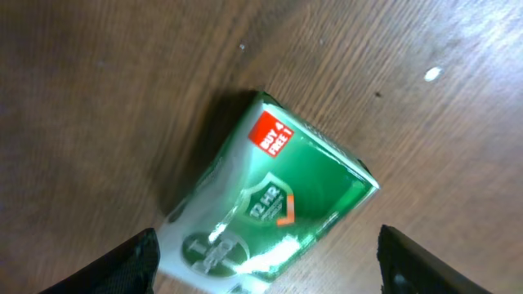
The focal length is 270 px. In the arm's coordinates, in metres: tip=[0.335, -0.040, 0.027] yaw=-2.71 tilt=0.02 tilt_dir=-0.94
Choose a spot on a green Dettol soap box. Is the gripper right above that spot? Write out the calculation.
Green Dettol soap box: at (282, 184)
Where the gripper would land: (258, 231)
Gap right in the image ≈ 0.008 m
Gap up in the image ≈ 0.020 m
Image right, in the arm's axes = (cos(yaw), sin(yaw)) = (cos(-2.71), sin(-2.71)) = (-0.908, -0.418)
Image up, in the arm's axes = (-sin(yaw), cos(yaw)) = (0.418, -0.908)
Move = gap right × image right + gap up × image up = 0.008 × (-0.908, -0.418) + 0.020 × (0.418, -0.908) = (0.001, -0.022) m
Goal = tip + move = (0.335, -0.040) + (0.001, -0.022) = (0.336, -0.062) m
Length of the move = √(0.001² + (-0.022)²) = 0.022 m
Lined up (within 0.02 m)? 0.022 ≥ 0.02, so no
